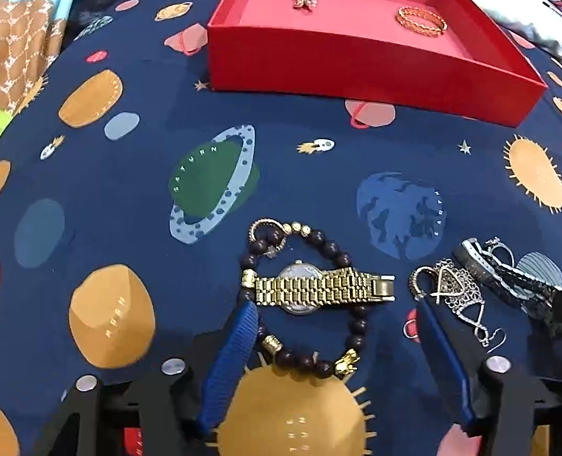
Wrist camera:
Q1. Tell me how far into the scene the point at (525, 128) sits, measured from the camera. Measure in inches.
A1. 8in.

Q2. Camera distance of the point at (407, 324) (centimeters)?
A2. 13cm.

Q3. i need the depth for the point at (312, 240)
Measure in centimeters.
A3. 15cm.

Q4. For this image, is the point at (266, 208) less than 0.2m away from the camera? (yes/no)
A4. Yes.

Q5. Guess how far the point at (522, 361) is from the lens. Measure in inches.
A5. 5in.

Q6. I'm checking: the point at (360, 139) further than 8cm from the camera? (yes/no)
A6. Yes.

